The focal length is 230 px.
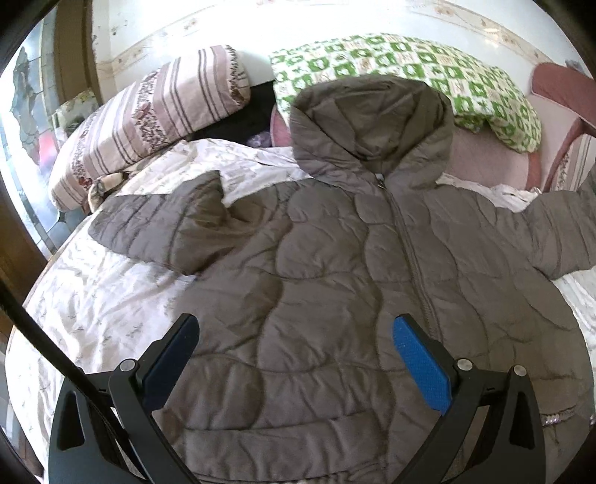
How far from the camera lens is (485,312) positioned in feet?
0.526

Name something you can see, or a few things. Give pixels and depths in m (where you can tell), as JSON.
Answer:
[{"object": "grey quilted jacket", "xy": [317, 298], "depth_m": 0.195}, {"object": "bed", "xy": [86, 309]}, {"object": "striped pillow", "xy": [149, 119], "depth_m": 0.423}, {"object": "green patterned pillow", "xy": [428, 75], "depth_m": 0.266}]

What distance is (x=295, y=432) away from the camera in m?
0.116

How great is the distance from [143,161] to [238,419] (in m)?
0.644

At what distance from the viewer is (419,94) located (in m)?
0.202

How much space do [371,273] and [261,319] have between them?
0.379 feet

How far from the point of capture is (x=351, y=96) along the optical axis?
0.246 m

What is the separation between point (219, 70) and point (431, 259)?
0.564m

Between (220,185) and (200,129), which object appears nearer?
(220,185)

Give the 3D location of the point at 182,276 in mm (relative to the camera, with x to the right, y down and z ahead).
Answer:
(-143, 34, 261)

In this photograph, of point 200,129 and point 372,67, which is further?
point 200,129

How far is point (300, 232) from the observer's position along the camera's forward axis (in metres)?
0.268

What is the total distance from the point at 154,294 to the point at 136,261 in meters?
0.085

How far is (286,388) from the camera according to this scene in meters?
0.140

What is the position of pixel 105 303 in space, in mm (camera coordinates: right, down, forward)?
(-260, 74, 225)

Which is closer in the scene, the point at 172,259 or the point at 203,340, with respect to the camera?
the point at 203,340

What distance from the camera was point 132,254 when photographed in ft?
0.901

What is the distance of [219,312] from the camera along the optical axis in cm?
18.8
